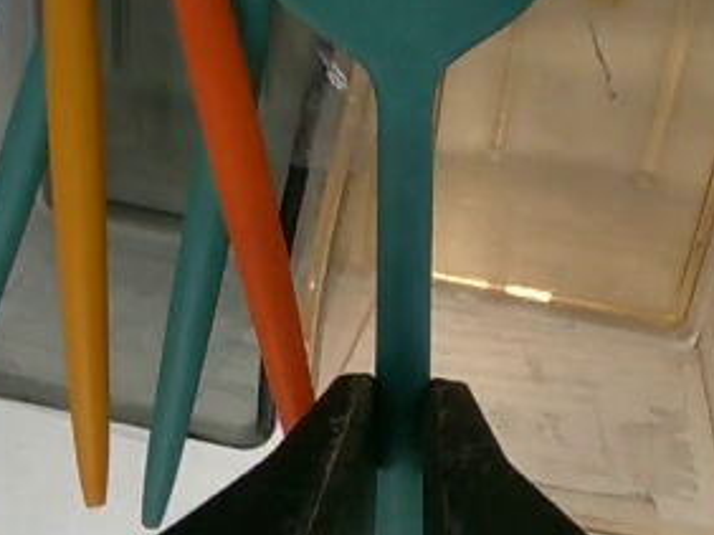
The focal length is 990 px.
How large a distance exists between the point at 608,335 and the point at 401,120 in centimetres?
11.6

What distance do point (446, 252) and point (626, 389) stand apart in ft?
0.165

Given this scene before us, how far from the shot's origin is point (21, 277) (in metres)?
0.187

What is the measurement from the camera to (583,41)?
0.642ft

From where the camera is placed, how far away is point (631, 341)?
21.9cm

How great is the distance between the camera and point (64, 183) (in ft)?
0.544

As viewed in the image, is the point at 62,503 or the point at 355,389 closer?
the point at 355,389

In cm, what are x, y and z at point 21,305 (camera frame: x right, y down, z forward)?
(-6.2, 0.7, 18.9)

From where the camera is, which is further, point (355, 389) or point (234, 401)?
point (234, 401)

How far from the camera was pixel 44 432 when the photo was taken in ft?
0.901

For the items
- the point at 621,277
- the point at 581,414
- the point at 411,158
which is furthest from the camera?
the point at 621,277

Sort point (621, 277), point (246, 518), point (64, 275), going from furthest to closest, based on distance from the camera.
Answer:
point (621, 277)
point (64, 275)
point (246, 518)

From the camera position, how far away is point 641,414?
194 mm

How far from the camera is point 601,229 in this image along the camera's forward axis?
0.212 metres

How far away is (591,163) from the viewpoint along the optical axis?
0.676 ft

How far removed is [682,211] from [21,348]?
0.442ft

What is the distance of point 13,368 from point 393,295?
0.087m

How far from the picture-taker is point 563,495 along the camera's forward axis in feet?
0.552

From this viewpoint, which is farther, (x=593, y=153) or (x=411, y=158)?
(x=593, y=153)

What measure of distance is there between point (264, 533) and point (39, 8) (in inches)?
4.85

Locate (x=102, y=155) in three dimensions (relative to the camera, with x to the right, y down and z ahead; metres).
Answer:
(-0.042, -0.018, 0.168)

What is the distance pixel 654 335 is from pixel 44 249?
130 millimetres

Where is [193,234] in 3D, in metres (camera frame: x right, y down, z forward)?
(-0.027, -0.005, 0.171)
